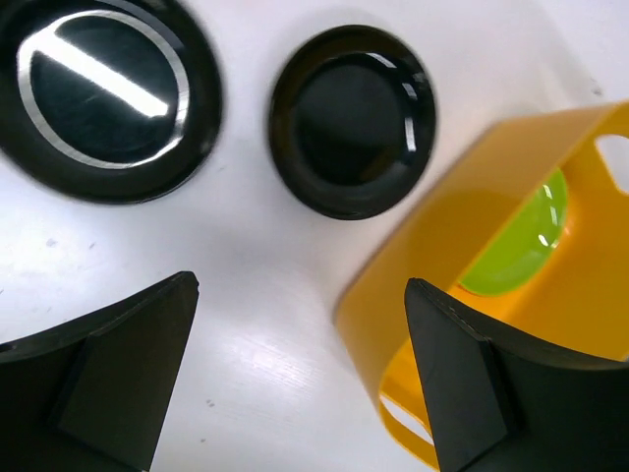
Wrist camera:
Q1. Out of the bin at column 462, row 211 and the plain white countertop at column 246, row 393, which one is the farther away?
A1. It would be the plain white countertop.

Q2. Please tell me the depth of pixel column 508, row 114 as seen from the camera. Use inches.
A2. About 14.6 in from the camera.

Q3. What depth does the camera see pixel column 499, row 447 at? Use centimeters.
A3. Roughly 7.4 cm.

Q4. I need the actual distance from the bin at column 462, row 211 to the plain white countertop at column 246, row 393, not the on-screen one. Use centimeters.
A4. I'd say 25.2 cm.

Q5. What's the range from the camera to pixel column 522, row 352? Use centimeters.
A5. Depth: 7.5 cm.

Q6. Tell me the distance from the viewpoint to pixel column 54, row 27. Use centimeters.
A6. About 23.7 cm from the camera.

